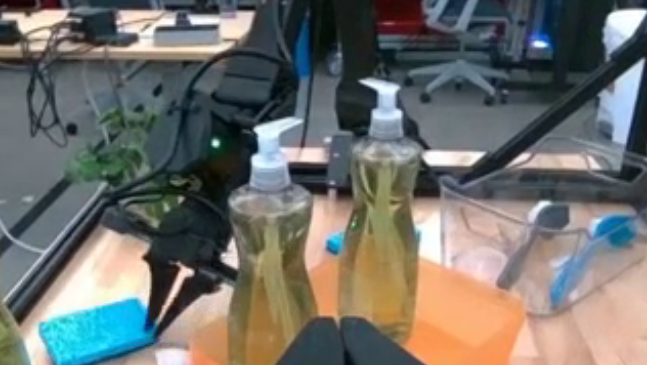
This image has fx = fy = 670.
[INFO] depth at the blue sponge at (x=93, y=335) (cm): 63.4
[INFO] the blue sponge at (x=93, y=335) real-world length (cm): 9.2
